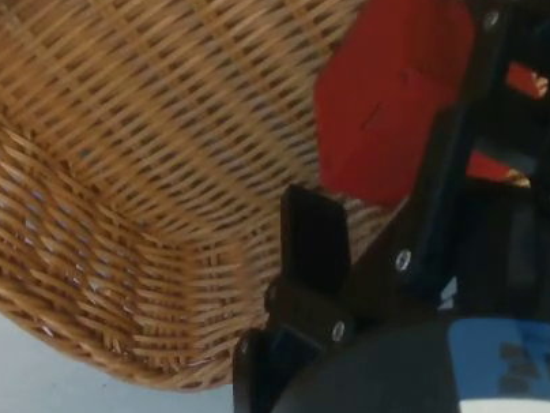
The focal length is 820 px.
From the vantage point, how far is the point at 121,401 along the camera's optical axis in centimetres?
45.4

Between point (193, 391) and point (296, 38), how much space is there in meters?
0.152

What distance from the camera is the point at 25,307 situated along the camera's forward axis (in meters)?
0.301

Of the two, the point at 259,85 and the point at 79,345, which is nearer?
the point at 259,85

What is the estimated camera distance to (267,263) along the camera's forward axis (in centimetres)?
33.8

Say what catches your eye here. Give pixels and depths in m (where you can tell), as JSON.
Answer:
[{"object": "basket", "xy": [101, 92], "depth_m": 0.293}, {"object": "cube", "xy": [394, 106]}]

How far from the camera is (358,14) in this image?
0.263 metres

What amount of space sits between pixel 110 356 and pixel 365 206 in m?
0.115

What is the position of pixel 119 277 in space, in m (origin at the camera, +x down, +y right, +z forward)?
(0.028, -0.062, 0.333)

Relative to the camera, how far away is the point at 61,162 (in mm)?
318

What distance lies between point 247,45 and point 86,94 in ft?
0.198

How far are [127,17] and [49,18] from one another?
0.083 feet

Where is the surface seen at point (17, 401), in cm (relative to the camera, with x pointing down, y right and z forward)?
(10.6, -14.0, 45.7)

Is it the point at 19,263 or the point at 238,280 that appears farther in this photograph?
the point at 238,280

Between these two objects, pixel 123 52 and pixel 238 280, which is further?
pixel 238 280

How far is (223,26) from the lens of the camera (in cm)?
27.5

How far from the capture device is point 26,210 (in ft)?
1.000

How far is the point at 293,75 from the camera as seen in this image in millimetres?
289
